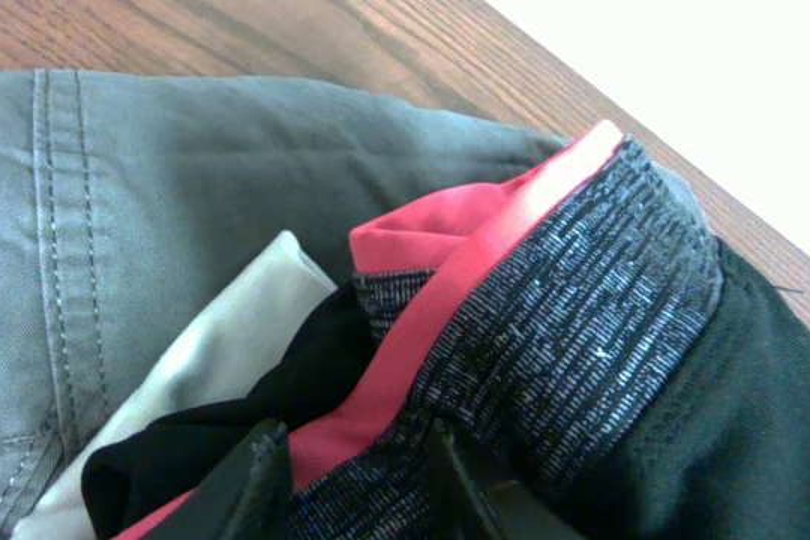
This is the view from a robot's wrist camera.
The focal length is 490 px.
(1) Work out how much the end effector should move sideways and vertically to point at the dark fabric at column 719, row 471. Measure in centimetres. Answer in JSON. Use signs: + is right and up.
Solution: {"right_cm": 6.9, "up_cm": -0.2}
